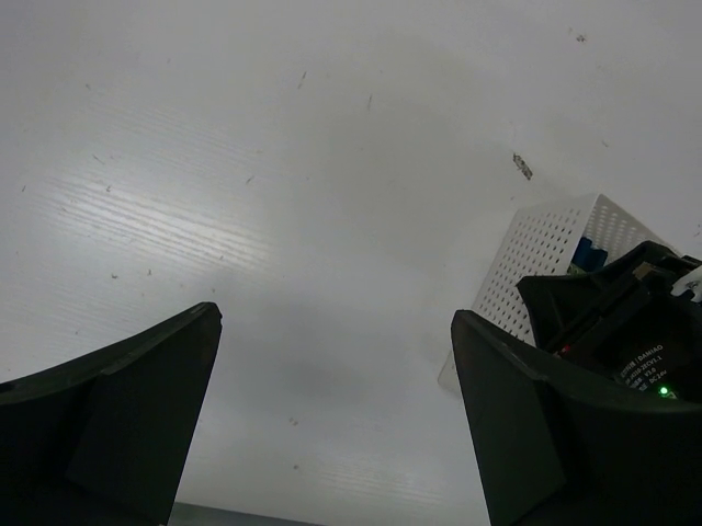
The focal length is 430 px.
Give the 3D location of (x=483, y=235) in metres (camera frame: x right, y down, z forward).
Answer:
(0.132, -0.032, 0.431)

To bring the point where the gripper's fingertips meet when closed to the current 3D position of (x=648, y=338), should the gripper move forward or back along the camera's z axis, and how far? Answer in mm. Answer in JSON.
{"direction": "forward", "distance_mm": 90}

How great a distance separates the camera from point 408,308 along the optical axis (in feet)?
1.335

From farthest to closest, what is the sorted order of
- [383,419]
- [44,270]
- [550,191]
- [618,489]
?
[550,191] > [383,419] > [44,270] > [618,489]

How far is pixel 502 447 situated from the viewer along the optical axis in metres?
0.101

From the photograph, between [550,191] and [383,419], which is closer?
[383,419]

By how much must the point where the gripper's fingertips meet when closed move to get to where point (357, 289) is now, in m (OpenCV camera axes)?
(0.011, 0.004, 0.243)

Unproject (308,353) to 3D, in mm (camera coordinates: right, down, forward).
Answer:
(-37, 76, 379)

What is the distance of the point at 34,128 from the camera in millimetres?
323

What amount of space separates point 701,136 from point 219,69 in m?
0.561

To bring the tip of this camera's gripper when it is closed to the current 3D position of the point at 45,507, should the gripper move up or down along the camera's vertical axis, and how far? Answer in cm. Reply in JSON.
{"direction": "down", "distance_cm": 2.3}

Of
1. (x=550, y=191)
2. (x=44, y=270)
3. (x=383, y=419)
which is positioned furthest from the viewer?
(x=550, y=191)

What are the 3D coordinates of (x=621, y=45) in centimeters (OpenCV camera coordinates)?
(30.8, -25.3, 48.6)

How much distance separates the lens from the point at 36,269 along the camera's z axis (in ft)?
1.055

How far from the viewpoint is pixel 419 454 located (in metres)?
0.408

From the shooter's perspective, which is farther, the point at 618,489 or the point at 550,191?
the point at 550,191

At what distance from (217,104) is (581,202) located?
0.316 meters

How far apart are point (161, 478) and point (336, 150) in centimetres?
32.6

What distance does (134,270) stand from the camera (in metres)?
0.341

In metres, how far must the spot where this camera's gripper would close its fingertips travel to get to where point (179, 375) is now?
0.054

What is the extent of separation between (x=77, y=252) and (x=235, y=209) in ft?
0.408

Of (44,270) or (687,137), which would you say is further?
(687,137)

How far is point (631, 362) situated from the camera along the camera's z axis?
24.3 cm

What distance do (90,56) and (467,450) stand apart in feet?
1.574

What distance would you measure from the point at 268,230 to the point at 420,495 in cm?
28.7

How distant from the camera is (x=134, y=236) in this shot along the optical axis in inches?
13.43

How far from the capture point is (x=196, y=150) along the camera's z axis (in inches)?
14.00
